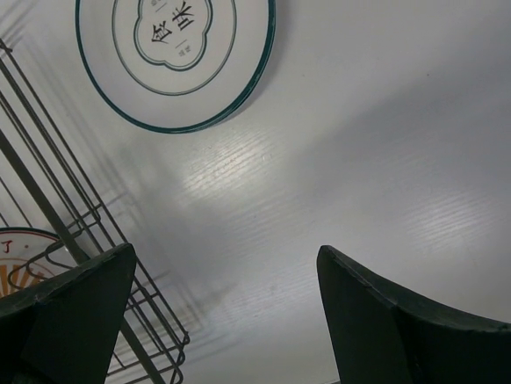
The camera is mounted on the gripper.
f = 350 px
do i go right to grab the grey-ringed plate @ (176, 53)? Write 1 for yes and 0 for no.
0
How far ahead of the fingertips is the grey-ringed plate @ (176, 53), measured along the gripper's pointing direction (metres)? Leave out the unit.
0.226
